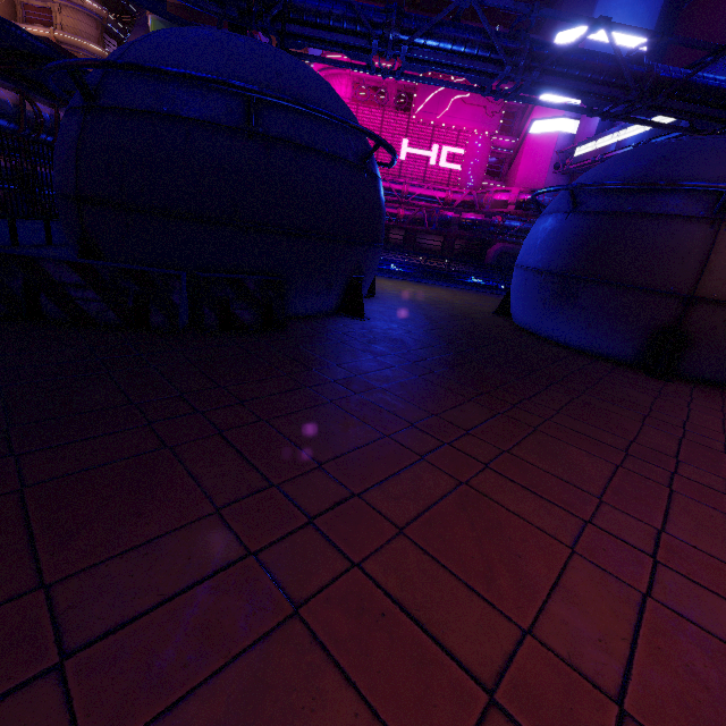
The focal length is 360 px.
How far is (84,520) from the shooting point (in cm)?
220

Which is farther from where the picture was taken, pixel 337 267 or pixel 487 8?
pixel 487 8

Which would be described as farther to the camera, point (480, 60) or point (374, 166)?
point (480, 60)

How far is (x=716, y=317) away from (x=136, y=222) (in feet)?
36.5

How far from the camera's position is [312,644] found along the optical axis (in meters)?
1.74

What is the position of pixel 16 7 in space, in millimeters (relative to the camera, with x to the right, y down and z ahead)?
(-43737, -44882, 45812)

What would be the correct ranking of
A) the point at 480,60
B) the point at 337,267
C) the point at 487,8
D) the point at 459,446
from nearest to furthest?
the point at 459,446, the point at 337,267, the point at 480,60, the point at 487,8

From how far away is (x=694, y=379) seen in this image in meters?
7.95

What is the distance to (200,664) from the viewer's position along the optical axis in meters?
1.60

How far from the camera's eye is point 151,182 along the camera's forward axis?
19.9 ft

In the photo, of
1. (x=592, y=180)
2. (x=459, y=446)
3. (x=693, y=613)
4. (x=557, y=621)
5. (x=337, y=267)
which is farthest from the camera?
(x=592, y=180)

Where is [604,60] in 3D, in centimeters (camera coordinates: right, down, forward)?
(907, -1137, 1366)

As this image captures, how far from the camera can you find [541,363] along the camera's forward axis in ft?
24.0

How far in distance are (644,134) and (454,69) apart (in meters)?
19.5

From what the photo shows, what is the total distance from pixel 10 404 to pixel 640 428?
7.10 meters

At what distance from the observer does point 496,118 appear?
130 feet

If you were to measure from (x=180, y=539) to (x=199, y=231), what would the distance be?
561 cm

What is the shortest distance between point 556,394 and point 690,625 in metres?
3.87

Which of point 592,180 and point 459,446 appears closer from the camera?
point 459,446

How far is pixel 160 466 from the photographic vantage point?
275 cm

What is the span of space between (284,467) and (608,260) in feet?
28.3

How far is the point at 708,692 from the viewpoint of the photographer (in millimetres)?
1814

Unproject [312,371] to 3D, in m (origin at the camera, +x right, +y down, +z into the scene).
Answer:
(-0.70, 0.12, 5.03)
